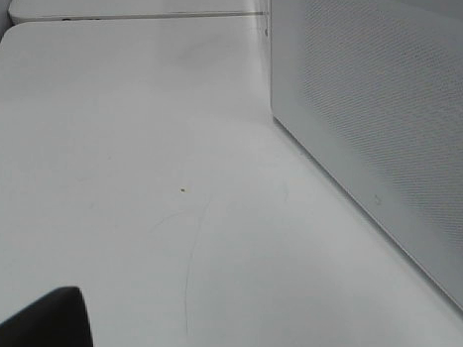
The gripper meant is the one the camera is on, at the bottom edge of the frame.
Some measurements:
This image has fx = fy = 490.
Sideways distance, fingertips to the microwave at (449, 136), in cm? Compared with the fingertips, the microwave at (449, 136) sits off to the side by 10.8 cm right.
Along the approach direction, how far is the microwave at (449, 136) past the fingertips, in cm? To be level with the microwave at (449, 136), the gripper must still advance 21.0 cm.
